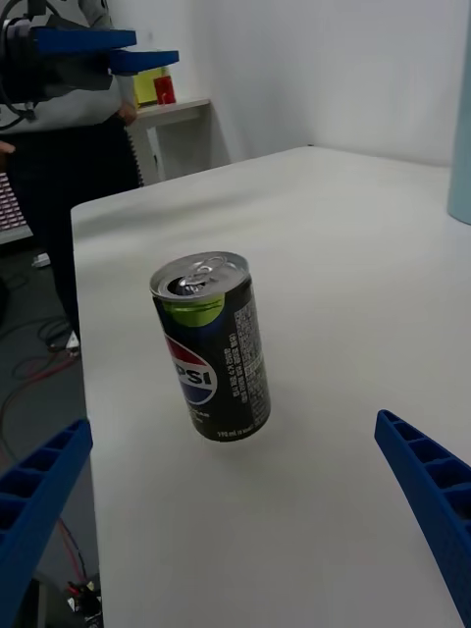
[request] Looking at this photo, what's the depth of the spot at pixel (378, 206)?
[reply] 52.7 centimetres, roughly.
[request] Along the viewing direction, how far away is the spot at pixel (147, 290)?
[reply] 42.3 centimetres or so.
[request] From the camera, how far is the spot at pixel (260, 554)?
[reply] 17.4 centimetres from the camera.
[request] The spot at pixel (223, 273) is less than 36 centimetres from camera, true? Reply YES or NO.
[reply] YES
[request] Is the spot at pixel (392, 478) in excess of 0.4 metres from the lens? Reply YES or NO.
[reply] NO
